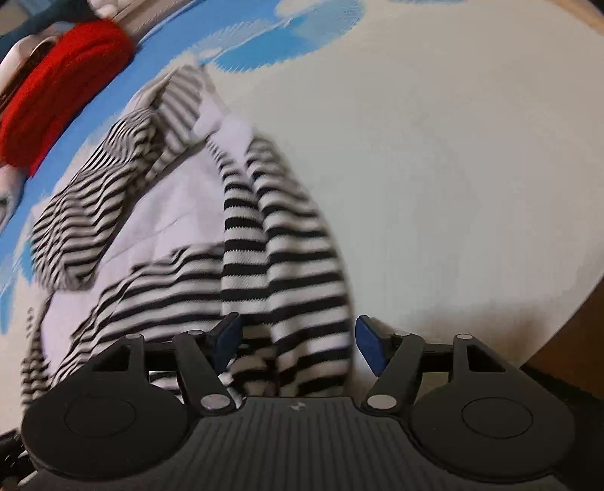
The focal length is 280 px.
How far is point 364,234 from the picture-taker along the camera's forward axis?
0.20 m

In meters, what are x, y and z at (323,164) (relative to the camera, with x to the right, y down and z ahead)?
(0.019, -0.073, 0.226)

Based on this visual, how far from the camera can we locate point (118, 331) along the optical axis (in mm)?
202

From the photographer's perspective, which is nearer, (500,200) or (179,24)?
(500,200)

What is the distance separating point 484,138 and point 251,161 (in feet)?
0.65

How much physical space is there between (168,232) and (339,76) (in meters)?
0.24

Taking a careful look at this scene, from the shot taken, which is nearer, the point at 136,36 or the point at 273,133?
the point at 273,133

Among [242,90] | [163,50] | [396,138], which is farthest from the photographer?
[163,50]

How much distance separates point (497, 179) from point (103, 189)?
389mm

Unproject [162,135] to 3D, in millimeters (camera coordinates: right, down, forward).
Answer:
(-166, -141, 290)

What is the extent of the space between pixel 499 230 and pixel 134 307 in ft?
0.96

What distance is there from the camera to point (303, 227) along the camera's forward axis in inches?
7.68

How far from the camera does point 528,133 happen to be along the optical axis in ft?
0.57

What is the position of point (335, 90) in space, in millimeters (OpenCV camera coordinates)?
(35, -166, 254)

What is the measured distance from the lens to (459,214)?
0.18 metres

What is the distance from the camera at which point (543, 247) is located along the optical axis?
14.7 cm

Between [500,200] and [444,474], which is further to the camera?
[500,200]

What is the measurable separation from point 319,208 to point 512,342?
0.17m

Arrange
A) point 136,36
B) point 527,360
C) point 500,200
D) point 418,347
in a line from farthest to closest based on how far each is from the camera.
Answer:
1. point 136,36
2. point 500,200
3. point 527,360
4. point 418,347

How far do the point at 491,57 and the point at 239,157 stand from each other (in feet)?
1.02

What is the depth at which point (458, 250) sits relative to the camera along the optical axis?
17.0cm

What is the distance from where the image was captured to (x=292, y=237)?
189 mm

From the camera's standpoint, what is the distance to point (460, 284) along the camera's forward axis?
162 millimetres
